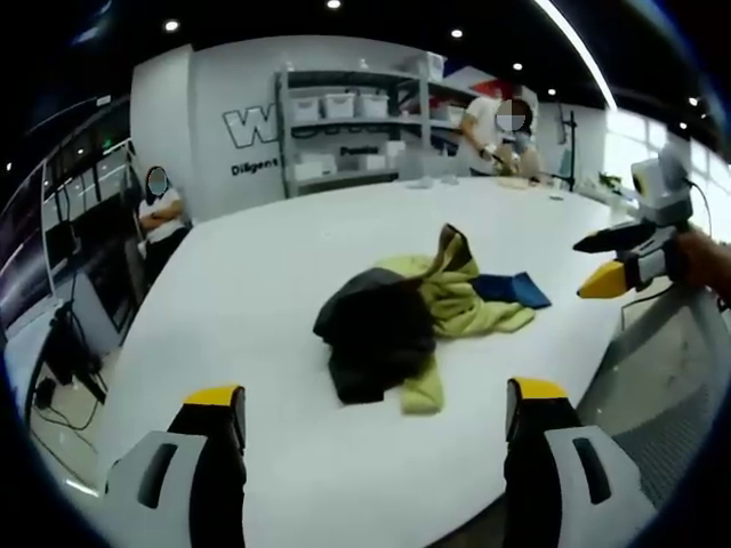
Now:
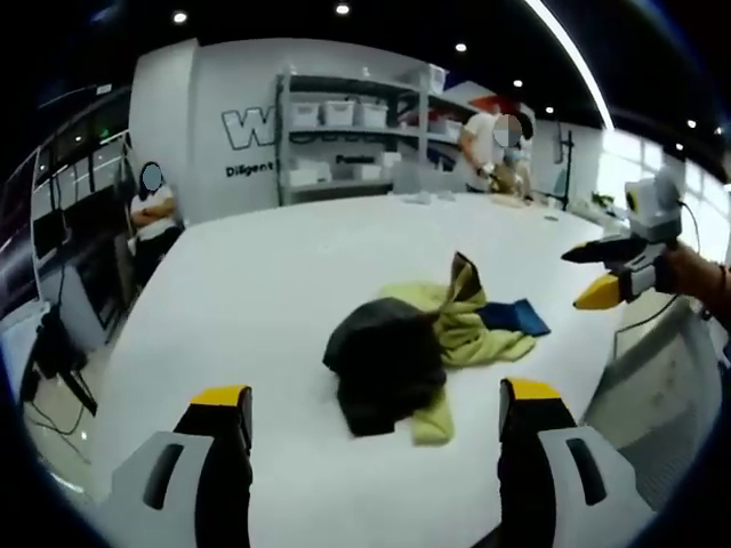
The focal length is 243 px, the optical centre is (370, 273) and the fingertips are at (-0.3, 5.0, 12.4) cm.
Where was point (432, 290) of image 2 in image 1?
[421, 261]
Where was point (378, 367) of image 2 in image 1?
[366, 334]
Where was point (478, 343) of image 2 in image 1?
[472, 313]
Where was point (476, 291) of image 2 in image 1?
[467, 261]
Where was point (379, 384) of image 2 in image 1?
[368, 351]
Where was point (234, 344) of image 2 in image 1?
[235, 328]
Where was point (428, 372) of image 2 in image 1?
[417, 339]
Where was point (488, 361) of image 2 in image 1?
[483, 332]
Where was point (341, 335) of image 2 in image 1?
[330, 305]
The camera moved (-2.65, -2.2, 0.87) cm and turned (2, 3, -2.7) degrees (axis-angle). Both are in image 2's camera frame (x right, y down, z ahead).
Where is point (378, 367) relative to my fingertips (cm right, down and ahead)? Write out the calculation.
In image 1: (366, 334)
Lens distortion: small
Corrected for the turn = (366, 334) rotated by (-2, -3, 2.7) degrees = (350, 343)
Parallax in x = 350 − 378 = -28 px
Pixels from centre = 350 − 370 = -20 px
Depth = (focal length × move right − pixels from centre × move ahead) ÷ parallax = (243 × (-2.65) − (-20) × 0.87) ÷ (-28) = (-643.95 − (-17.4)) ÷ (-28) = -626.55 ÷ (-28) = 22.4 cm
Right of the camera ≈ 0.8 cm
Down from the camera ≈ 9.1 cm
From the fingertips = (right, down, depth) − fingertips = (0.8, 9.1, 22.4) − (-0.3, 5.0, 12.4) = (1.1, 4.1, 10.0) cm
Between the fingers? no
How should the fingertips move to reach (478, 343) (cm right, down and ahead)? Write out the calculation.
In image 1: (472, 313)
Lens distortion: too large to triangulate
Estimated depth ≈ 26.9 cm
Right of the camera ≈ 13.3 cm
Down from the camera ≈ 8.6 cm
From the fingertips = (right, down, depth) − fingertips = (13.3, 8.6, 26.9) − (-0.3, 5.0, 12.4) = (13.6, 3.6, 14.5) cm
Between the fingers? no
